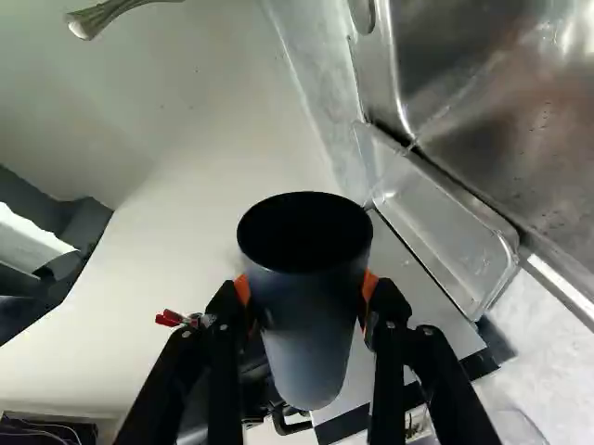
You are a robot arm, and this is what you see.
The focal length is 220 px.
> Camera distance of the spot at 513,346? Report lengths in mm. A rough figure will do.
306 mm
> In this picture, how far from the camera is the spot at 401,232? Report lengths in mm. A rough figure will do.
475 mm
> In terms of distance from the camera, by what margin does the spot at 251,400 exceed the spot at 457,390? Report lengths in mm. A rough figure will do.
471 mm
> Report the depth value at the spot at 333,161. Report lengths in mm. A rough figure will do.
481 mm
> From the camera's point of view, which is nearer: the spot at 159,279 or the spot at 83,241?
the spot at 83,241
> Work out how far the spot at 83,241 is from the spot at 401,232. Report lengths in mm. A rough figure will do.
579 mm
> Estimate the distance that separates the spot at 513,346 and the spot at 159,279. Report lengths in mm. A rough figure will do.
766 mm
